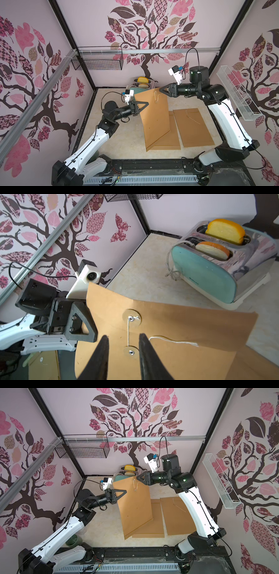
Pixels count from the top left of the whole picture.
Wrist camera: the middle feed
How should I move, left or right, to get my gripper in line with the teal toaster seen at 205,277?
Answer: Should be right.
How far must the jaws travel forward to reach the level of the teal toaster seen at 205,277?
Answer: 28.2 cm or so.
